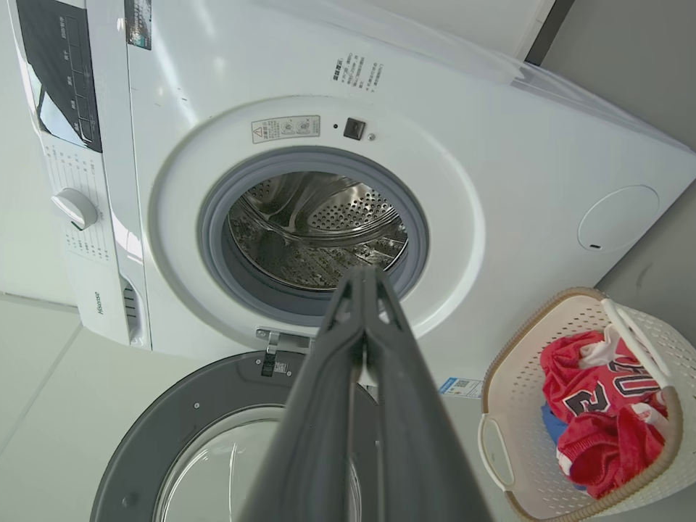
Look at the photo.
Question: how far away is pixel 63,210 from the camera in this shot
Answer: 47.9 cm

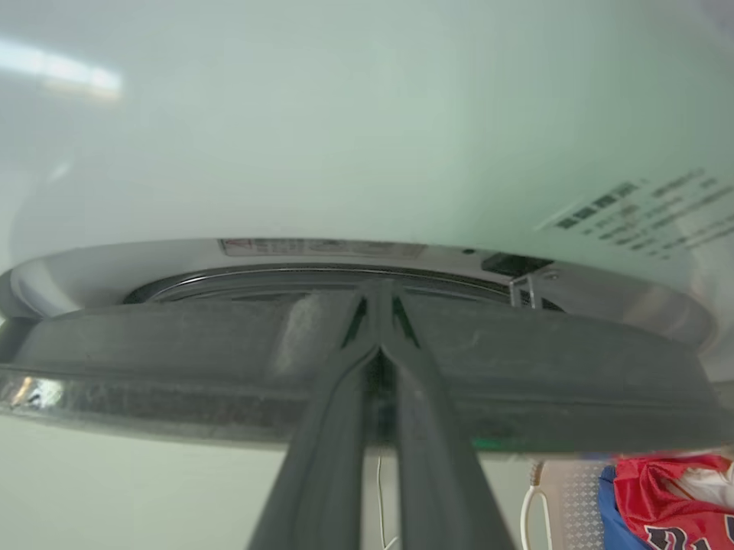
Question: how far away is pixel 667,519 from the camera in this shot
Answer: 42.2 cm

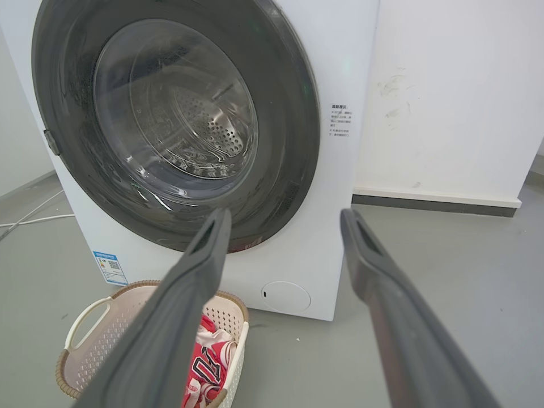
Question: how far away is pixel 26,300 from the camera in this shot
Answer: 76.7 cm

